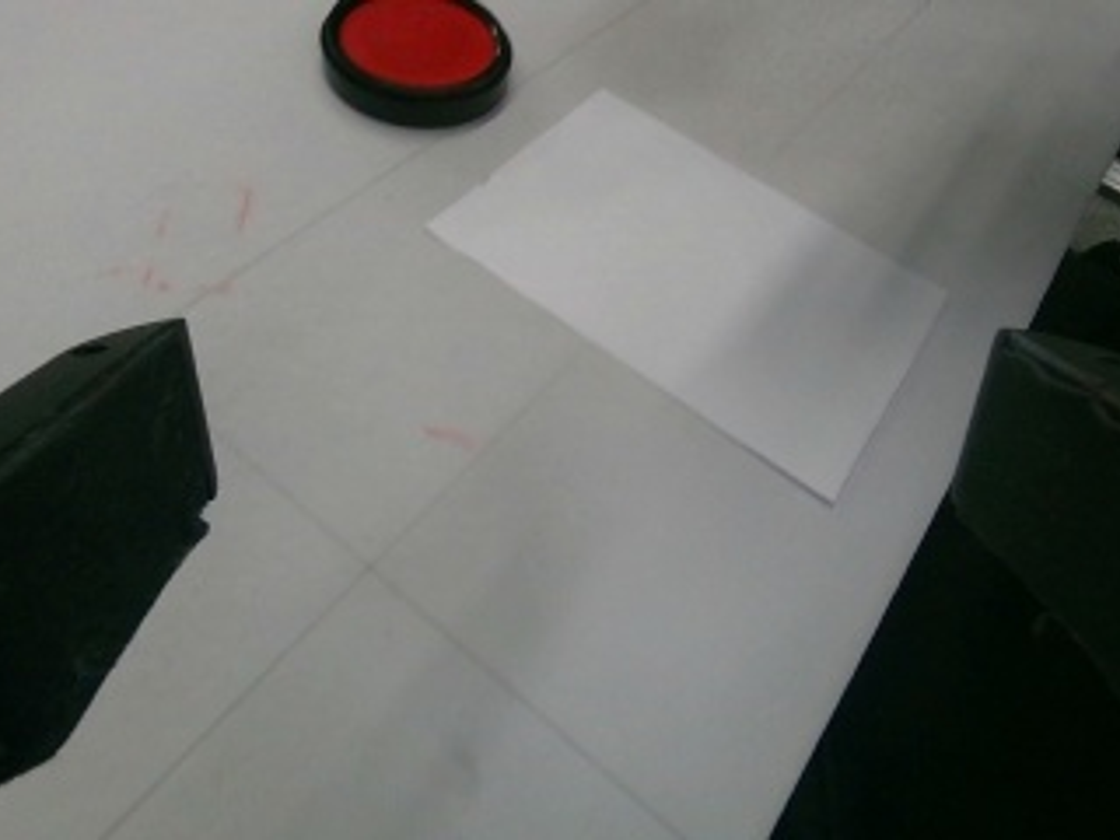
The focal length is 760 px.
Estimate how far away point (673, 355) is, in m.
0.231
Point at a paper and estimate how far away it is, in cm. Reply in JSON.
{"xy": [698, 274], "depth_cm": 25.0}
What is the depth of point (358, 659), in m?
0.172
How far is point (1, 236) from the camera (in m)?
0.217
